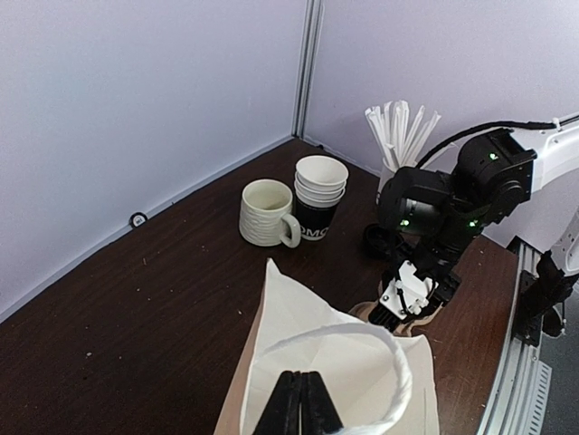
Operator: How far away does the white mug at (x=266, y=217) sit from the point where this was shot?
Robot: 50.9 cm
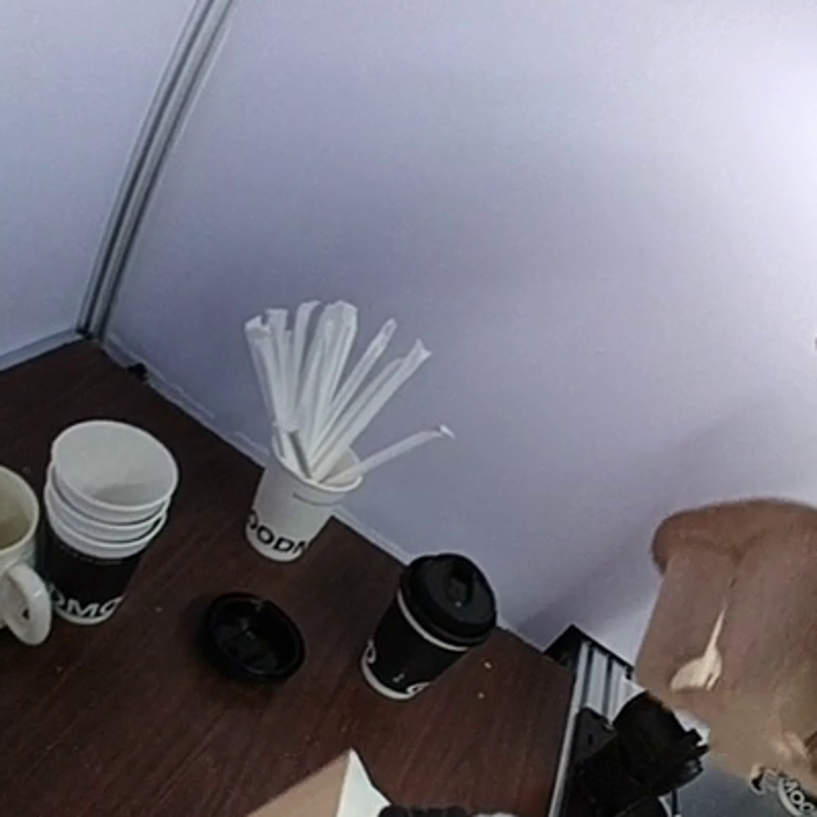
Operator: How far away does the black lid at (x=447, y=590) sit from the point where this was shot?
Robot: 54.8 cm
